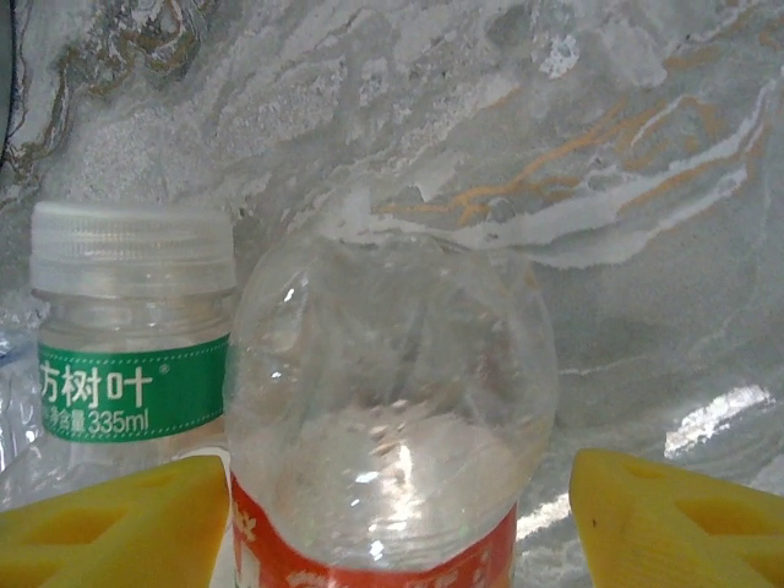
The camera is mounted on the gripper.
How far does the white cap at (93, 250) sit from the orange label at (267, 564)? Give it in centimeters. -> approx. 7 cm
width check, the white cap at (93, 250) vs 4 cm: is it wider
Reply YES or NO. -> NO
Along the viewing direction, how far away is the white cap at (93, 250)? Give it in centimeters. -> approx. 9 cm
